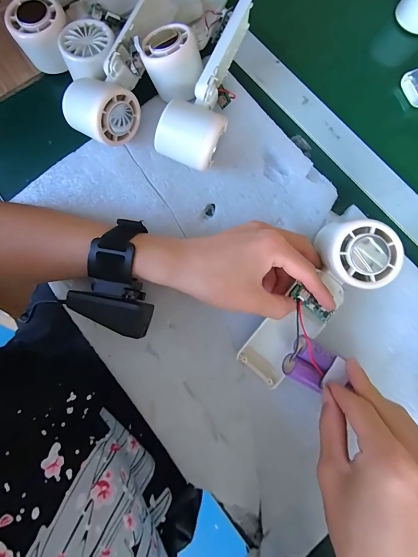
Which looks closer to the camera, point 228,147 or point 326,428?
point 326,428

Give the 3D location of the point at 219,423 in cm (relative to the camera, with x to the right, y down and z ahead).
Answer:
(0.7, 11.6, 30.0)

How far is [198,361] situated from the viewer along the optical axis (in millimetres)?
302

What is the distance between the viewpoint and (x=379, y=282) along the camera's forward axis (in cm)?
25.8

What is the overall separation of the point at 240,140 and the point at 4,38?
312 millimetres

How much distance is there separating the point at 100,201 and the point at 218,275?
14.8 cm

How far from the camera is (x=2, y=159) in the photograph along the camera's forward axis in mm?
313

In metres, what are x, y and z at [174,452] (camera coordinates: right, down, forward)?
(-0.031, 0.138, 0.298)

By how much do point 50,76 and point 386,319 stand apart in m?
0.433

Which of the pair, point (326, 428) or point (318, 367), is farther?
point (318, 367)

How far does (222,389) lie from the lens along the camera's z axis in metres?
0.301

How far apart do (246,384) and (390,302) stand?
0.156 m

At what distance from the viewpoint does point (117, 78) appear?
255mm

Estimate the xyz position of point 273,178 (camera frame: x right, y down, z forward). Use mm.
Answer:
(66, -107, 305)

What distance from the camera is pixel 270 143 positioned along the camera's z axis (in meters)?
0.305

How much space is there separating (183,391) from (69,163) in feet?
0.810

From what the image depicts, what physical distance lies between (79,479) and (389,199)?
0.377m

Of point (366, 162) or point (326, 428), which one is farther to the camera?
point (366, 162)

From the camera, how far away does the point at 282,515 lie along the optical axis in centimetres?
30.8

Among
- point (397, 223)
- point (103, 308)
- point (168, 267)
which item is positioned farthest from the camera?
point (397, 223)

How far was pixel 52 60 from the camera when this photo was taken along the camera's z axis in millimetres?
268

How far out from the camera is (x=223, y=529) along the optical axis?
1.566ft

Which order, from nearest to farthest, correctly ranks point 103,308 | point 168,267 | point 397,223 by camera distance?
point 168,267
point 103,308
point 397,223
